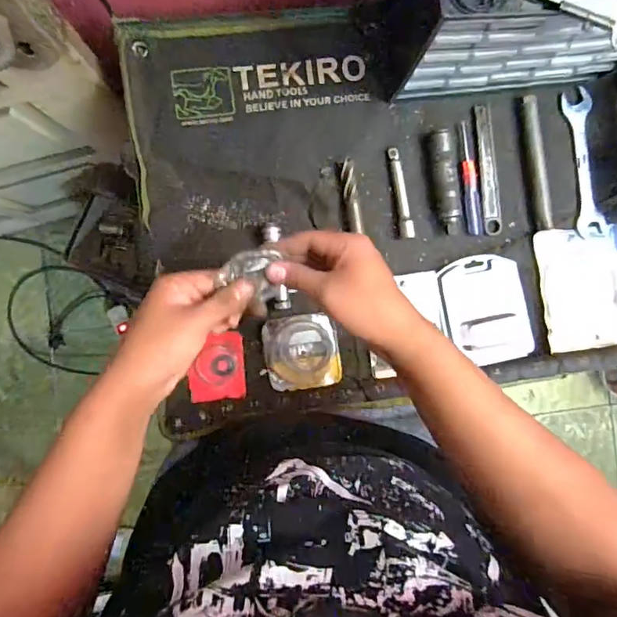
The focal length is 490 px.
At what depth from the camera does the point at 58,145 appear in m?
0.82

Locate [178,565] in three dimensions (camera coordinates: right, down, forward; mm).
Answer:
(-81, 158, 320)

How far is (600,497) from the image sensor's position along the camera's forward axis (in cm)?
35.1

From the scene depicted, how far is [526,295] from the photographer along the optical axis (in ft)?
2.10

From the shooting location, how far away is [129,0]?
508 mm

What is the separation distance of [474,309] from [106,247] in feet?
2.46

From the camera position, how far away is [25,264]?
4.146 ft

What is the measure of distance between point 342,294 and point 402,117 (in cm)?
33.8

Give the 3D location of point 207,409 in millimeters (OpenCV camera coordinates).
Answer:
(-124, 121, 611)

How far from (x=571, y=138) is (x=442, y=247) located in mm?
234

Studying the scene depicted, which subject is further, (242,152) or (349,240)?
(242,152)

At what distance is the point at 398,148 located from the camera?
612 mm

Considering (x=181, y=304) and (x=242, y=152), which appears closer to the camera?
(x=181, y=304)

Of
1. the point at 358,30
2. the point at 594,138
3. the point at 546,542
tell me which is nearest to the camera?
the point at 546,542

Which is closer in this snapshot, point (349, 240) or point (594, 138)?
point (349, 240)

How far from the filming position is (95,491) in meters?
0.37

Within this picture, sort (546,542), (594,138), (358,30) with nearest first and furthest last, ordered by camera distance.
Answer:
(546,542), (358,30), (594,138)

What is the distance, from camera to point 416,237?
0.63m

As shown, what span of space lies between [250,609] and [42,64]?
572mm

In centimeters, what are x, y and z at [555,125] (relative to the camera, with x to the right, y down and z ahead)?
(33.7, -25.1, 63.8)

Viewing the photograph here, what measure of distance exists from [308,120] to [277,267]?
0.950 feet

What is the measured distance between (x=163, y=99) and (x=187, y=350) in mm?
365

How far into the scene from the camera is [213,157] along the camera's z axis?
614 millimetres
